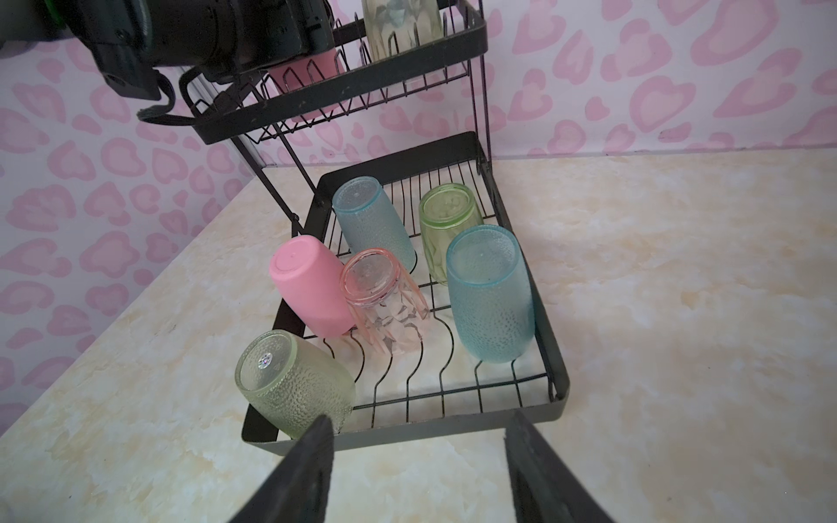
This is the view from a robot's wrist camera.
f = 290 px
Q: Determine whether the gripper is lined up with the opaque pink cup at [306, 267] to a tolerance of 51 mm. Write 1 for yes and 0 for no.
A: 0
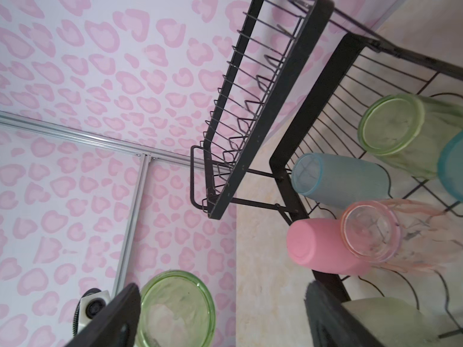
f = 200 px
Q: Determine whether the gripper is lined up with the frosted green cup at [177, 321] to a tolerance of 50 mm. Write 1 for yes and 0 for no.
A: 0
